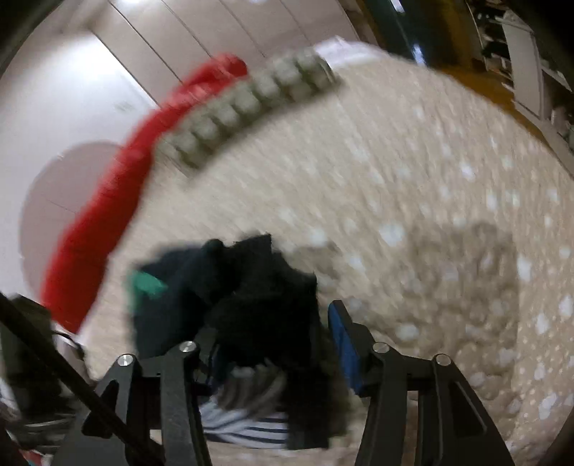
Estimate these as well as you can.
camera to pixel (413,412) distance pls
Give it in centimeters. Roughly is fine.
The image puts pixel (413,412) at a depth of 7 centimeters.

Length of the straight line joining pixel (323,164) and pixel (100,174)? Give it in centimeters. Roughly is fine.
Pixel (323,164) and pixel (100,174) sit about 179 centimeters from each other.

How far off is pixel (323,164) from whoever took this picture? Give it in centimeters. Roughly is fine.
Pixel (323,164) has a depth from the camera of 21 centimeters.

